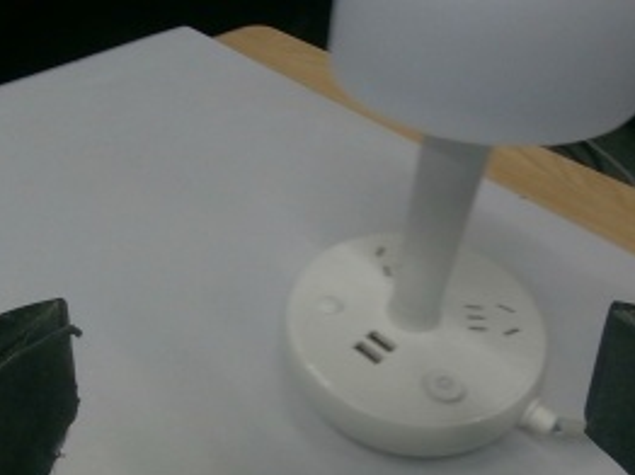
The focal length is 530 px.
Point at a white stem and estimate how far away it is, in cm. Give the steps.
Position in the image: (452, 163)
Endpoints: (406, 229), (458, 240)
Apparent size = sqrt((458 - 406)**2 + (240 - 229)**2) = 53 px
Real size ~ 1.9 cm
Depth = focal length * real size / apparent size = 530 * 1.9 / 53 = 19.0 cm
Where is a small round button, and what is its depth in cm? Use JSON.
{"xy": [444, 388], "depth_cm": 20.9}
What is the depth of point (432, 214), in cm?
18.9
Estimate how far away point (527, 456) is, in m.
0.222
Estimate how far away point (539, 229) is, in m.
0.322
